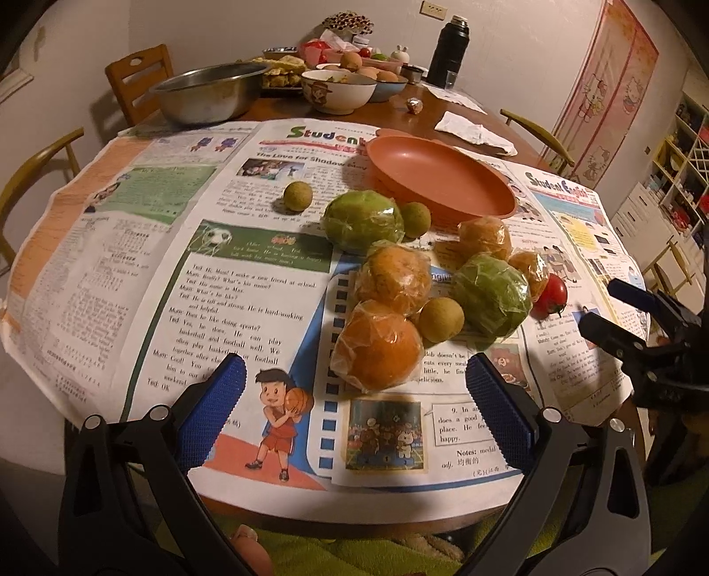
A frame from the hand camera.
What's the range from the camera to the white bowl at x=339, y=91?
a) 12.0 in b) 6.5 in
a
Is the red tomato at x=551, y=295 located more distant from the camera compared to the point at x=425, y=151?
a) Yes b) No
b
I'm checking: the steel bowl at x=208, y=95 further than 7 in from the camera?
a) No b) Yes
b
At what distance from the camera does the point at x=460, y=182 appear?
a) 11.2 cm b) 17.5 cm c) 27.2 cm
c
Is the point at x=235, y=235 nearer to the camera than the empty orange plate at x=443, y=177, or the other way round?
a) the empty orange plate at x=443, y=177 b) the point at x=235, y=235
b
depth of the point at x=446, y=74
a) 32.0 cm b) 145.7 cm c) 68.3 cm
c
